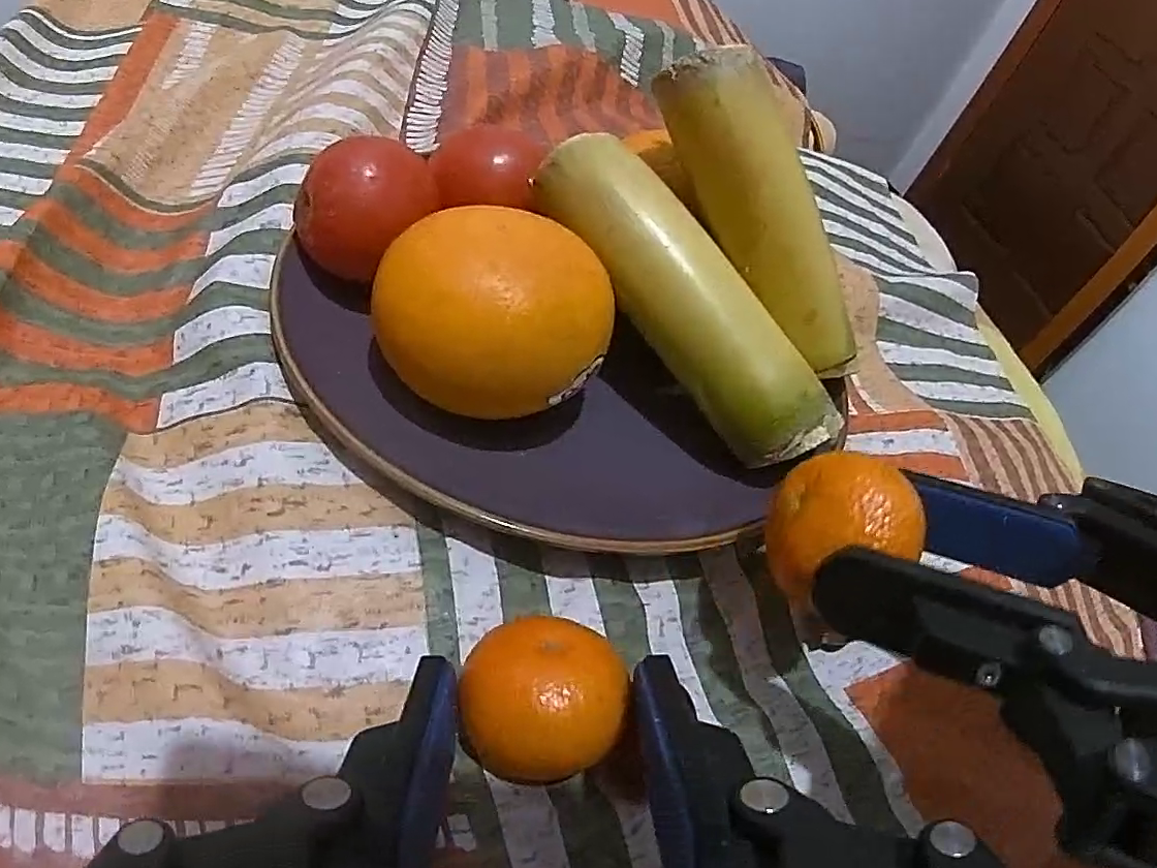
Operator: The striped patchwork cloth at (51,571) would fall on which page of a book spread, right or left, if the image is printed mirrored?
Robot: Right
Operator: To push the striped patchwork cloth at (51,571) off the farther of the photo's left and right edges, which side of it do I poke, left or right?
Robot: Left
